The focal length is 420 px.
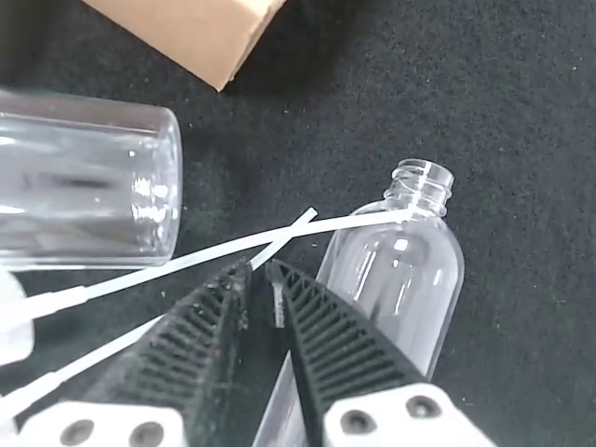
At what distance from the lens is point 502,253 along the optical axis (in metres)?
0.17

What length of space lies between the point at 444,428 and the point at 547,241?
131mm

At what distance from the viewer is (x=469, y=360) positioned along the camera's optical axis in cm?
16.5

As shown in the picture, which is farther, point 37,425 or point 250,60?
point 250,60

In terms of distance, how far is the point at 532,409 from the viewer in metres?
0.17

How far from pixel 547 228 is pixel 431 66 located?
8.3 centimetres

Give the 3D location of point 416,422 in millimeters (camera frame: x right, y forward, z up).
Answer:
(23, 78, -37)

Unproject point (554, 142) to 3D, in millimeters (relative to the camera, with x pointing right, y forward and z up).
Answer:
(112, 180, 33)

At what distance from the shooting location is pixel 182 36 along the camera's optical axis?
127 mm

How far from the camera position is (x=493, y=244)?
170mm

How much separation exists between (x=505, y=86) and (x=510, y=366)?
0.11 meters

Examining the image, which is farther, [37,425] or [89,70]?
[89,70]

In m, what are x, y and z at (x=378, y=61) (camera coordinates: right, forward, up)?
(0.032, 0.159, 0.059)

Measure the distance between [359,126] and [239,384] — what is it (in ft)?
0.33

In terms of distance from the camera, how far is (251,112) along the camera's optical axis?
149 mm

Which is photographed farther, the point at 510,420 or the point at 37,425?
the point at 510,420

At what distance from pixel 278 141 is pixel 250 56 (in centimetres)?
3.1

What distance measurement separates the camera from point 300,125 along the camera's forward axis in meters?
0.15

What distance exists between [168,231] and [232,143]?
4.7cm

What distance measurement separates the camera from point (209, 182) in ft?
0.48

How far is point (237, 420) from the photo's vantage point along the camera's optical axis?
13.8 centimetres
